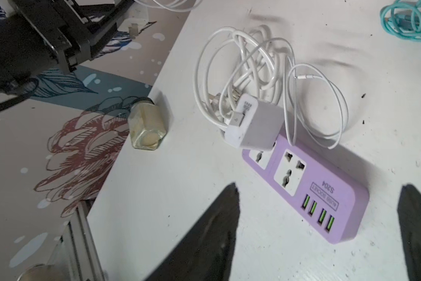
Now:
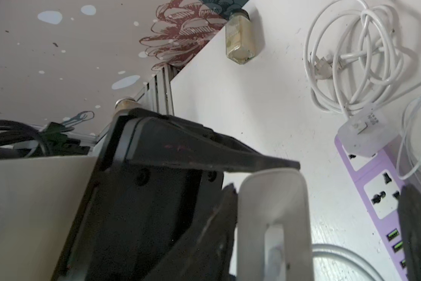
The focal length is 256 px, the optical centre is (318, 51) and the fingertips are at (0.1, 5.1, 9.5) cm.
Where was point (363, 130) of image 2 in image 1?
[242, 120]
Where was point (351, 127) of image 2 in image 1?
[234, 126]
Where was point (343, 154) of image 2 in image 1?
[252, 162]
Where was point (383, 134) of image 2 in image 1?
[263, 115]
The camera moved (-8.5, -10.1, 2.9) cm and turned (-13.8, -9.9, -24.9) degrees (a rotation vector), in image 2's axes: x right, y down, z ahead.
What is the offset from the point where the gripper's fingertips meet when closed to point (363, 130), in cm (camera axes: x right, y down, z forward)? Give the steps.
In image 1: (242, 120)
Lens distortion: small
With the camera's turn undone = (242, 120) rotated by (13.8, 9.9, 24.9) degrees = (281, 30)
Parallax in y = 30 - 130 = -100 px
Pixels from centre = 30 - 51 = -21 px
Depth = (focal length · move down - pixels from centre · move ahead) / parallax = (256 · (-10.1) - (-21) · 2.9) / (-100) = (-2585.6 - (-60.9)) / (-100) = -2524.7 / (-100) = 25.2 cm
Right of the camera ≈ 4.4 cm
Down from the camera ≈ 7.3 cm
Offset = (right, down, depth) - fingertips = (4.4, 7.3, 25.2) - (0.1, 5.1, 9.5) = (4.3, 2.2, 15.7) cm
Between the fingers? no
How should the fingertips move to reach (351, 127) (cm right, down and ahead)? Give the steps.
In image 1: (234, 126)
Lens distortion: small
With the camera's turn undone = (234, 126) rotated by (13.8, 9.9, 24.9) degrees = (272, 32)
Parallax in y = 32 - 127 = -95 px
Pixels from centre = 32 - 51 = -19 px
Depth = (focal length · move down - pixels from centre · move ahead) / parallax = (256 · (-10.1) - (-19) · 2.9) / (-95) = (-2585.6 - (-55.1)) / (-95) = -2530.5 / (-95) = 26.6 cm
Right of the camera ≈ 3.4 cm
Down from the camera ≈ 7.4 cm
Offset = (right, down, depth) - fingertips = (3.4, 7.4, 26.6) - (0.1, 5.1, 9.5) = (3.3, 2.3, 17.1) cm
Between the fingers? no
